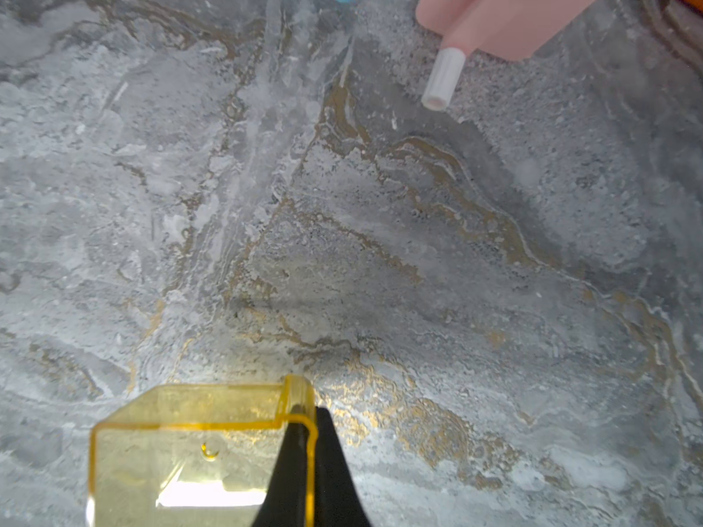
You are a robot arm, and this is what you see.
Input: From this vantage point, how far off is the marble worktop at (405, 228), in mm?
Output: 145 millimeters
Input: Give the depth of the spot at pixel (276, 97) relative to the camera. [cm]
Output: 13.5 centimeters
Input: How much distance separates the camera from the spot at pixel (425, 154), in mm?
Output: 145 millimeters
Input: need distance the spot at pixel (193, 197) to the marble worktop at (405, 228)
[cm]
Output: 10.2 centimeters
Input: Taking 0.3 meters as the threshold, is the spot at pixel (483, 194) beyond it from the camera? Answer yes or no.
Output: no
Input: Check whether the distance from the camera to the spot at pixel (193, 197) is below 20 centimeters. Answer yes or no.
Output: yes
